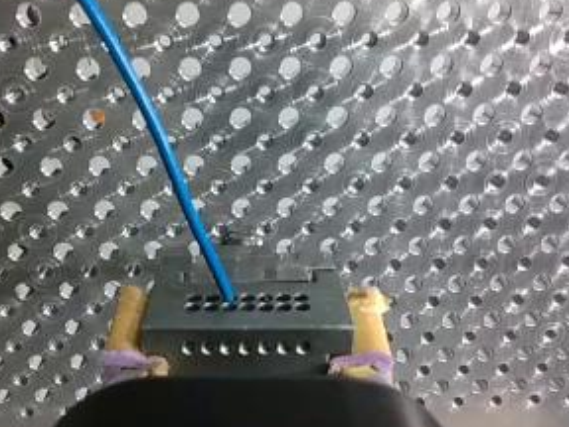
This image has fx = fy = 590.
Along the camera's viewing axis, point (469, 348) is 0.30 metres out.
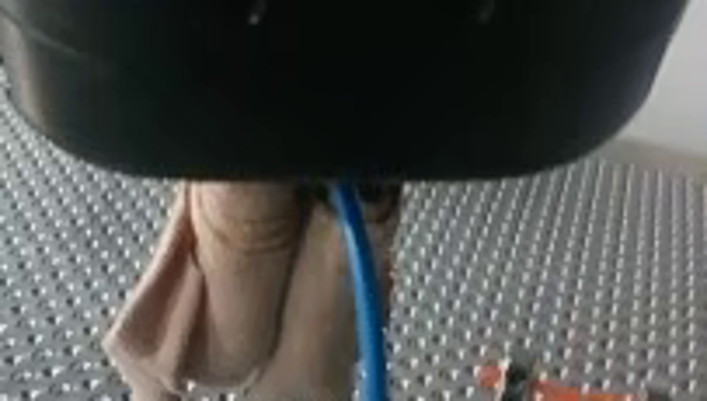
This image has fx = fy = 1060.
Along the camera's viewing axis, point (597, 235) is 0.69 metres out.
